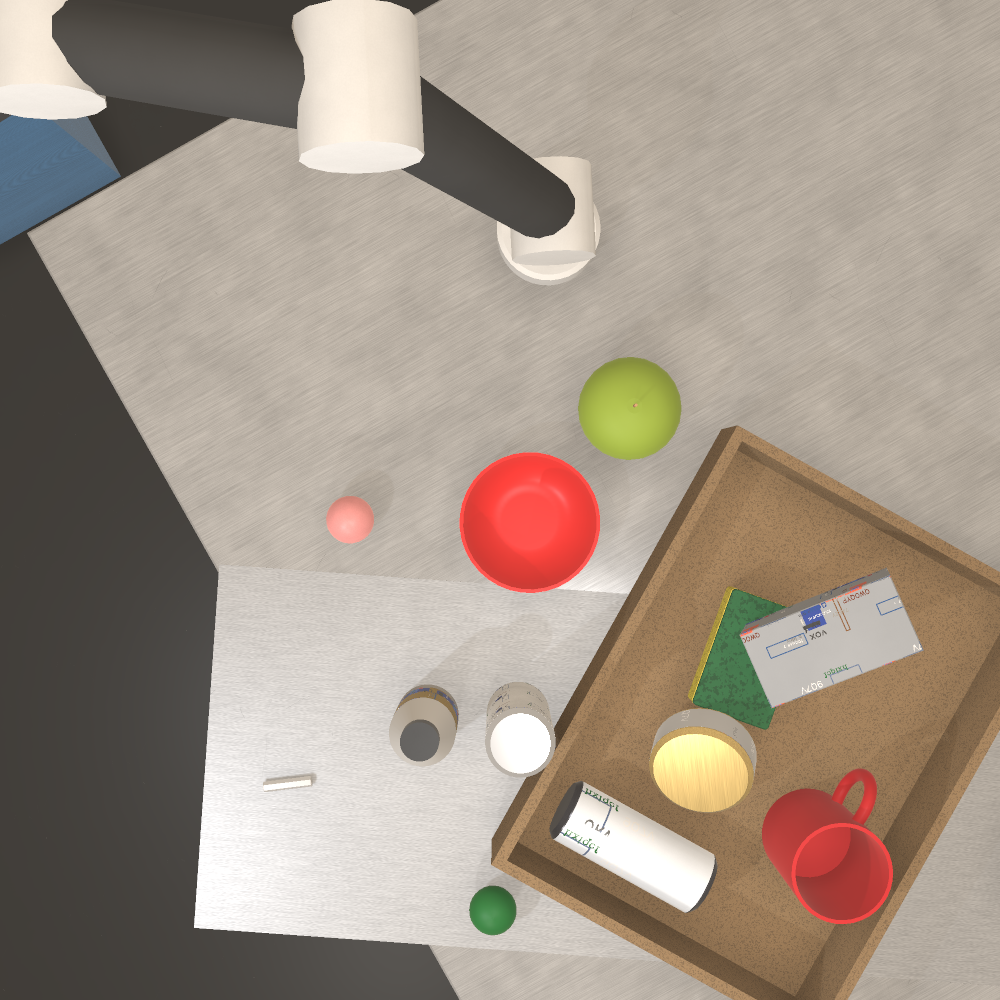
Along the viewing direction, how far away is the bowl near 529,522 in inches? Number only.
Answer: 42.9
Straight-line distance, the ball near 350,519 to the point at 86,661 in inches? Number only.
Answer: 36.3
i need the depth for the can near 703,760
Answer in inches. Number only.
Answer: 40.9
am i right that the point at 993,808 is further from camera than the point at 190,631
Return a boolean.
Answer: False
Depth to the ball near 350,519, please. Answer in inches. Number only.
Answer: 41.5
